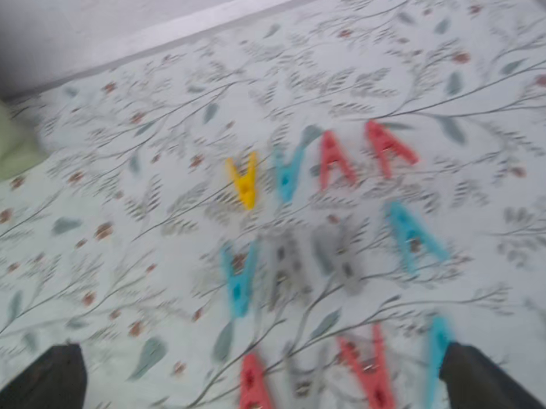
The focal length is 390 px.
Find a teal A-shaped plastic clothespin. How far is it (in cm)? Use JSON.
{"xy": [442, 337], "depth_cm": 26.4}
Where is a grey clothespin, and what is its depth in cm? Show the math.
Position in the image: (330, 236)
Edges: (325, 224), (346, 291)
Span in the image = sqrt((346 - 325)^2 + (291 - 224)^2) = 70 px
Physical span ≈ 5.3 cm
Distance from the camera = focal length * physical span / span in the image = 390 * 5.3 / 70 = 29.5 cm
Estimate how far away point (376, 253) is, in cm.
30.7
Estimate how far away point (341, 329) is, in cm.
28.2
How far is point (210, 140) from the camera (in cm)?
41.2
